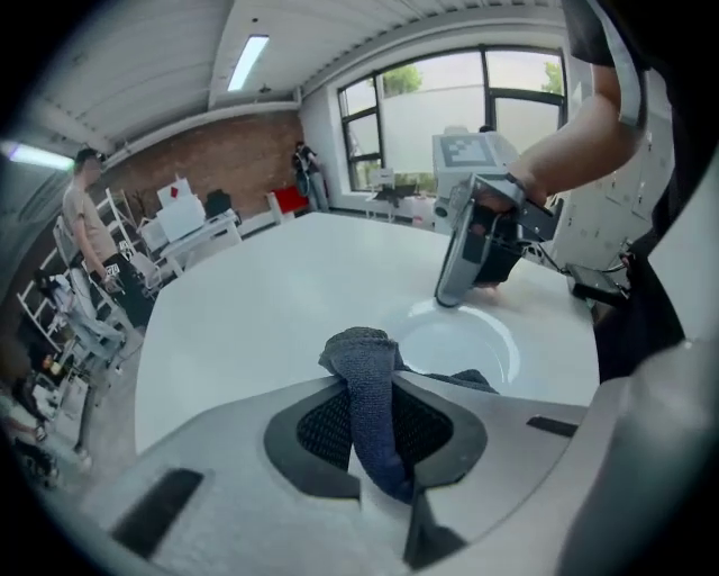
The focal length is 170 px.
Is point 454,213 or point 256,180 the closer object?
point 454,213

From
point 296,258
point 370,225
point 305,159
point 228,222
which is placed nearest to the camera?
point 296,258

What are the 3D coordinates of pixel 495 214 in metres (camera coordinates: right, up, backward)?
(0.130, 0.073, -0.137)

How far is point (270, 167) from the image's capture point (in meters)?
2.869

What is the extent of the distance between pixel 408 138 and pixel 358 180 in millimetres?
1461

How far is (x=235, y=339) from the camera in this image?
0.180 metres

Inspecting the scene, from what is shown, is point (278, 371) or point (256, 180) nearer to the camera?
point (278, 371)

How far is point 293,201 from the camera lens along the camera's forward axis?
338.3 cm

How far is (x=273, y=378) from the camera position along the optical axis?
14.3 cm

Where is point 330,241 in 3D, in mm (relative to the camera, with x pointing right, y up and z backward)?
(-79, 107, -383)

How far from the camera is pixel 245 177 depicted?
263.1cm

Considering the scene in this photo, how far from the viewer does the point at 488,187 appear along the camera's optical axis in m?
0.126

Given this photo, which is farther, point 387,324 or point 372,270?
point 372,270

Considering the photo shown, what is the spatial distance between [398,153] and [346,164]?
1302 millimetres

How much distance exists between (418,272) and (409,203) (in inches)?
106.68

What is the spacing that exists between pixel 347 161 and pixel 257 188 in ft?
6.473

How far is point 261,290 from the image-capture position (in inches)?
10.05

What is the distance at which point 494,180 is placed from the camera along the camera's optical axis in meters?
0.125

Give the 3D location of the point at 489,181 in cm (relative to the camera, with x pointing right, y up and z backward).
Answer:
(11.8, 10.1, -12.5)

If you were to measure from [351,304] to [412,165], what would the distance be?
300.4cm

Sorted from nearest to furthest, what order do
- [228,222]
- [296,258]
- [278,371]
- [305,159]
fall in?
[278,371]
[296,258]
[228,222]
[305,159]

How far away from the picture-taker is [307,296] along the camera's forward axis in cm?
23.6

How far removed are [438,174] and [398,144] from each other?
3090mm
